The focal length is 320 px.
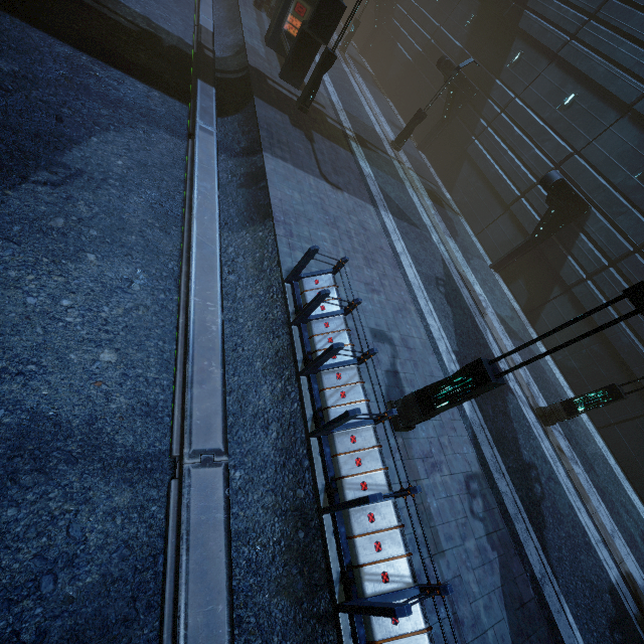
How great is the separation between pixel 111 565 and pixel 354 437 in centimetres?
387

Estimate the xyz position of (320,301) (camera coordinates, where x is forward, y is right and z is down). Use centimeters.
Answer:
(645, -3, -41)

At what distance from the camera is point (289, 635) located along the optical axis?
15.2 ft

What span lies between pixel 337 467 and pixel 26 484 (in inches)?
172

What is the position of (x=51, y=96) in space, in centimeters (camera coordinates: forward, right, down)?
(823, -690, -577)

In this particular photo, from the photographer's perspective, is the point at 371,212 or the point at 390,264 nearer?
the point at 390,264

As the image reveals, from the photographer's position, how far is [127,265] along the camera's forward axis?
686 centimetres

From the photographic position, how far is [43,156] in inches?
281

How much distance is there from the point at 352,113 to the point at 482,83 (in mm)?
9551

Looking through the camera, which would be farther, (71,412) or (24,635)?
(71,412)

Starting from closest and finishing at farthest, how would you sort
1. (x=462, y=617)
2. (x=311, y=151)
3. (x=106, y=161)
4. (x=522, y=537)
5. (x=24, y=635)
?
(x=24, y=635)
(x=462, y=617)
(x=522, y=537)
(x=106, y=161)
(x=311, y=151)

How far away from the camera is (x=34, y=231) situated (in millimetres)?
6145

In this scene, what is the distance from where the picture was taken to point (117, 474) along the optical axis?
4879 millimetres

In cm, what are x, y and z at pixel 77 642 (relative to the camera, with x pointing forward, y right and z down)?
(383, -290, 381)

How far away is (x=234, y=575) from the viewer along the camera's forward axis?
4945 mm

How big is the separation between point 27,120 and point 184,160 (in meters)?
3.55

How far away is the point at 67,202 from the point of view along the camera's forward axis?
270 inches

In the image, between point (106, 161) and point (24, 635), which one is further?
point (106, 161)

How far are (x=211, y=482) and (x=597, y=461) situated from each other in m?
14.4

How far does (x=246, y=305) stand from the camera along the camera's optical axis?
7699 mm

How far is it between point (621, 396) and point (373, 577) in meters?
9.79

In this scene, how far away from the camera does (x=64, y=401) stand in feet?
16.4

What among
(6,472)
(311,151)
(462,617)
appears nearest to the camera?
(6,472)
